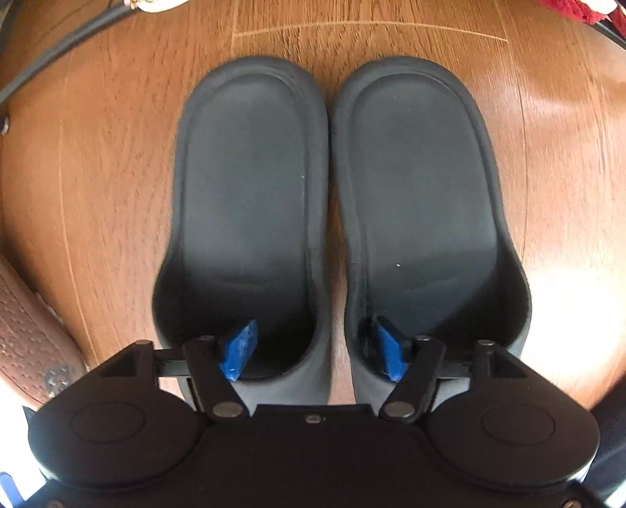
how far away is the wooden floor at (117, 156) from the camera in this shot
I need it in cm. 19.0
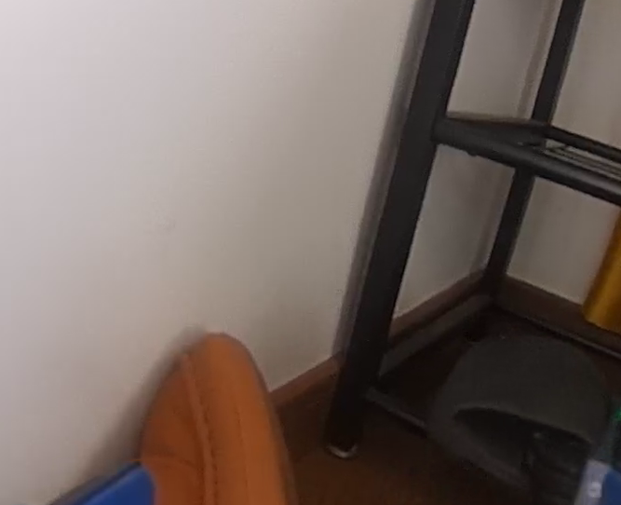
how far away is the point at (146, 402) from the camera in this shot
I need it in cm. 33.8
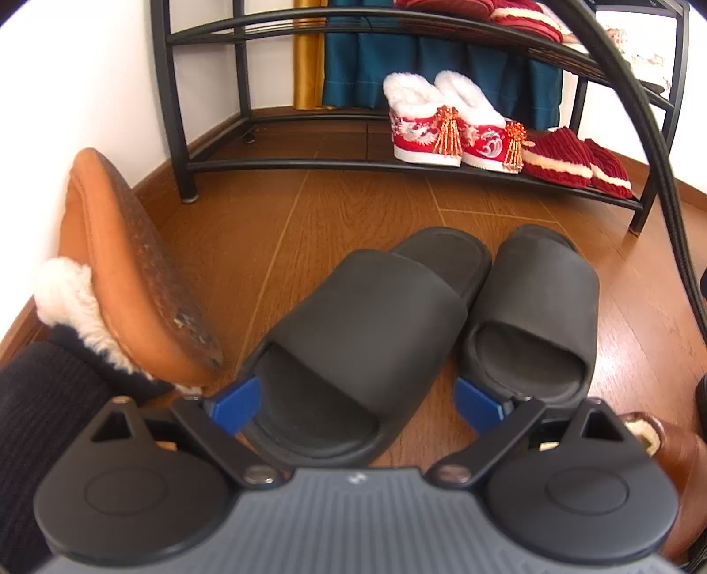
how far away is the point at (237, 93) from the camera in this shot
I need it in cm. 58.9
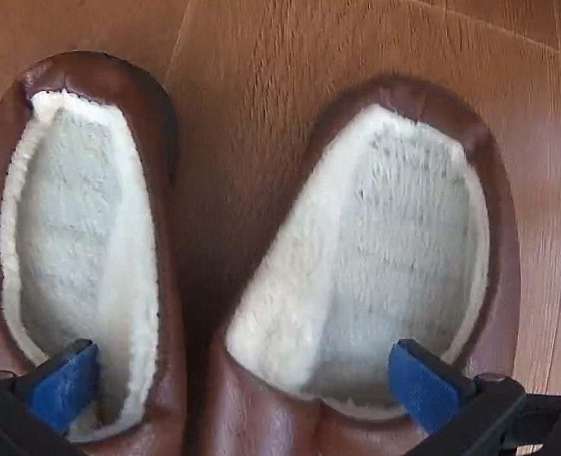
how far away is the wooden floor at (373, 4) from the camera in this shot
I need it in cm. 20.5
